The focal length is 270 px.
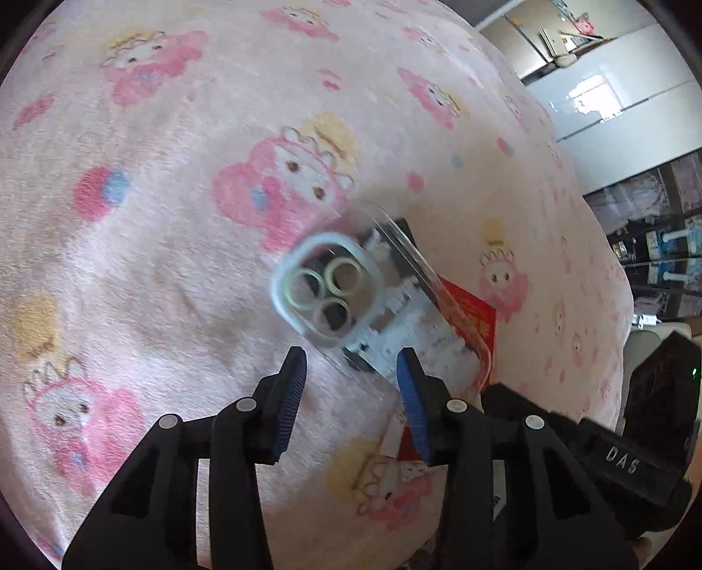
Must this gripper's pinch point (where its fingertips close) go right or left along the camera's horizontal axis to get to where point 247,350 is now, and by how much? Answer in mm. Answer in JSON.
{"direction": "left", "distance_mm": 48}

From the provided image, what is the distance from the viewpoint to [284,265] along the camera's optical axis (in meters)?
0.13

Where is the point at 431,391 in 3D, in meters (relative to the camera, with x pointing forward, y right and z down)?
(0.085, 0.029, 0.036)

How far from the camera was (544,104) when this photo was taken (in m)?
1.01

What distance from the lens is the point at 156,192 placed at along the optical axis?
0.10 m

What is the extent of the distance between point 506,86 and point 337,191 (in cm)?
68.1

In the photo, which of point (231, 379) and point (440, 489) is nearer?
point (231, 379)

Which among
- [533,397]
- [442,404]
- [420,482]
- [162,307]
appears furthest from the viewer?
[533,397]

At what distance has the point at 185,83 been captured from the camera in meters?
0.11

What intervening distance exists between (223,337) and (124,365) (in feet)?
0.17

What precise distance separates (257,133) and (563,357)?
512 mm

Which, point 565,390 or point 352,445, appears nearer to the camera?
point 352,445

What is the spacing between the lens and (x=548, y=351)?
299 mm

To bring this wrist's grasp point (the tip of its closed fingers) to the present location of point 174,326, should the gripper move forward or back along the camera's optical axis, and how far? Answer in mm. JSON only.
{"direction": "back", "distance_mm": 25}

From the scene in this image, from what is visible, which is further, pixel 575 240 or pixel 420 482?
pixel 575 240

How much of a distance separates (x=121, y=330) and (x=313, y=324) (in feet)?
0.32

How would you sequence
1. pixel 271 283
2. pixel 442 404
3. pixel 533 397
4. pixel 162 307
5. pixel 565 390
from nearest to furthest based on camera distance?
1. pixel 442 404
2. pixel 162 307
3. pixel 271 283
4. pixel 533 397
5. pixel 565 390

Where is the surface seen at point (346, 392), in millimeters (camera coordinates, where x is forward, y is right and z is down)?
(145, -1, 60)

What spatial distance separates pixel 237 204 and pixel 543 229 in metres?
0.41

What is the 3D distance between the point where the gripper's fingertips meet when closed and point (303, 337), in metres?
0.03

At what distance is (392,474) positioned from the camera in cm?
14.9

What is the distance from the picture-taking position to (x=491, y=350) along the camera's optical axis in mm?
214

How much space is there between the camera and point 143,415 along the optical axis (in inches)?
3.49

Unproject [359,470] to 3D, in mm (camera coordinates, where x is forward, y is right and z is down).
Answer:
(139, 7, 114)

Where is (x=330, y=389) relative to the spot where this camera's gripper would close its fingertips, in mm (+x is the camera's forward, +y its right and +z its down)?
(10, -10, 22)

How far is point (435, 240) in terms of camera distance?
0.654 ft

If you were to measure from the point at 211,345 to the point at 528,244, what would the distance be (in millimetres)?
335
